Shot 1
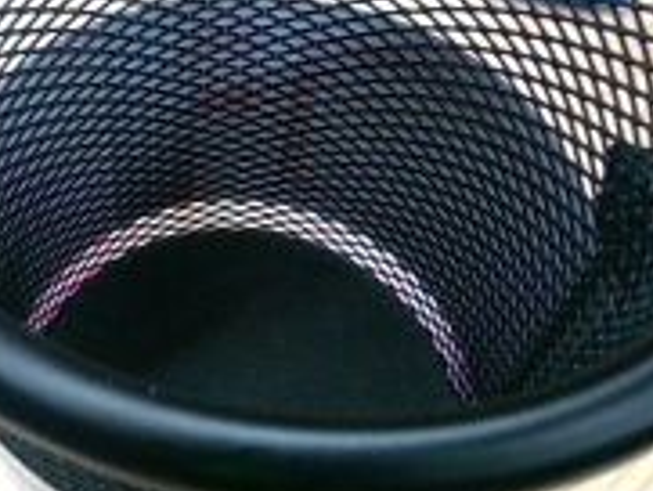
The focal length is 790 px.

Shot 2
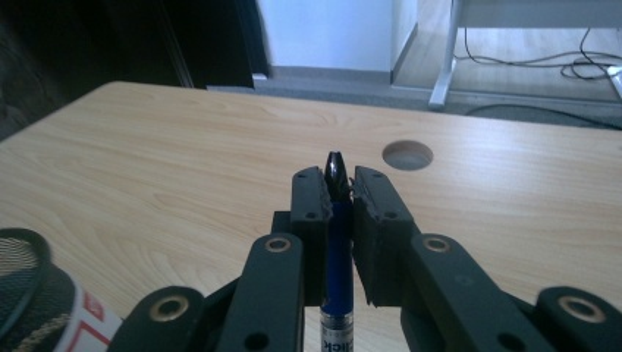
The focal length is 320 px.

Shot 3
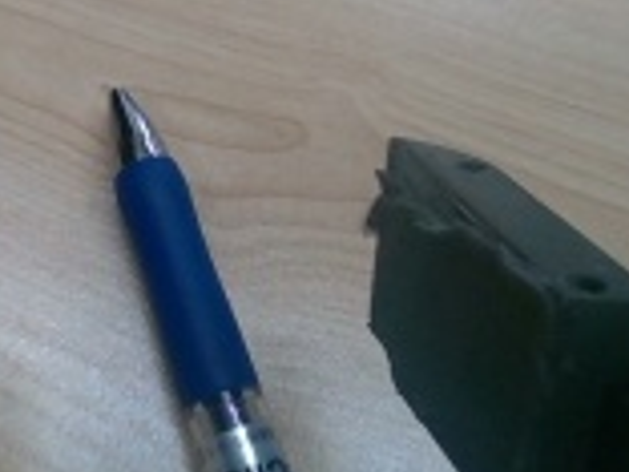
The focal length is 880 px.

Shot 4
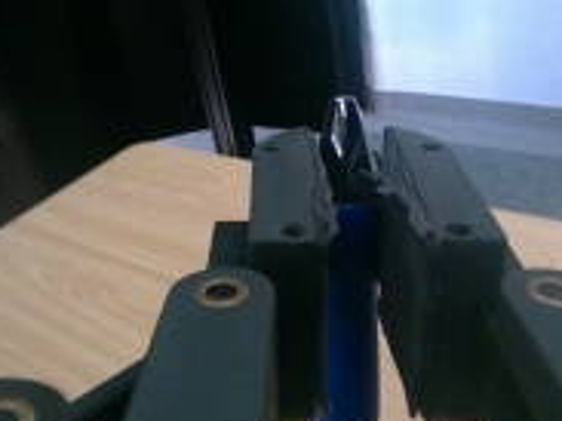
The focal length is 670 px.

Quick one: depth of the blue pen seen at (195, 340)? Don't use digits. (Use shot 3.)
thirteen centimetres

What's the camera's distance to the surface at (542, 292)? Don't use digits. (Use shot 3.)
eight centimetres

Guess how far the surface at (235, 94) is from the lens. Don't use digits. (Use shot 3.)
sixteen centimetres

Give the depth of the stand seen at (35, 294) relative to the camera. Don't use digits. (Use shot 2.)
fourteen centimetres

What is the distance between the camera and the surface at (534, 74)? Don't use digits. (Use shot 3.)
seventeen centimetres

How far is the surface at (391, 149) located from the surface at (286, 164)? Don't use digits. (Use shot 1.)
two centimetres

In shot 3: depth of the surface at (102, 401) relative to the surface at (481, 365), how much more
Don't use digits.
five centimetres

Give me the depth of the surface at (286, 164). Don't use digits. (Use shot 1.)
sixteen centimetres

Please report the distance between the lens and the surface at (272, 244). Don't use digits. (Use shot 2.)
seven centimetres

